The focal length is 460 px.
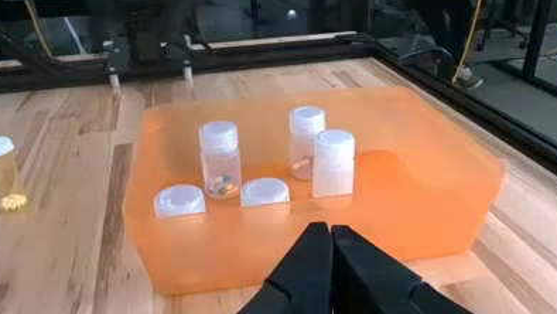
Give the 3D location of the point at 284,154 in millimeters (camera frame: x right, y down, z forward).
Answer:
(7, -2, 460)

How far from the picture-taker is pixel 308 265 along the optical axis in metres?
0.080

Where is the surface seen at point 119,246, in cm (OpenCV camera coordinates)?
(-12.2, 6.9, 35.4)

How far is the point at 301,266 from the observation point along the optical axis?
79 millimetres

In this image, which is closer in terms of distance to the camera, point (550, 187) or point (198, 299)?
point (198, 299)

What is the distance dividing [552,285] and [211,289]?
0.753 feet

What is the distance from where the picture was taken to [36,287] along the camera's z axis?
0.317 metres

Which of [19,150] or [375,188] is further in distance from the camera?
[19,150]

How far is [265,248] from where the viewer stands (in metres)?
0.296

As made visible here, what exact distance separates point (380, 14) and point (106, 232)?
2.968 meters

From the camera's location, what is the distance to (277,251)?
0.299 meters

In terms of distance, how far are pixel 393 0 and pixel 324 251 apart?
3194mm

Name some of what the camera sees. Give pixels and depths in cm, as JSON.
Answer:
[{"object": "basket", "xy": [426, 195], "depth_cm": 29.5}]

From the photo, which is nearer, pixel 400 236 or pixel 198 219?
pixel 198 219

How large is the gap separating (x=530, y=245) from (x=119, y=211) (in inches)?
13.09

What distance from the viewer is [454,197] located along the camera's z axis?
0.983 ft

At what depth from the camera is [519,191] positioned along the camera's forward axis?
15.76 inches

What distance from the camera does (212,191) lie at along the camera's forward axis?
400 millimetres
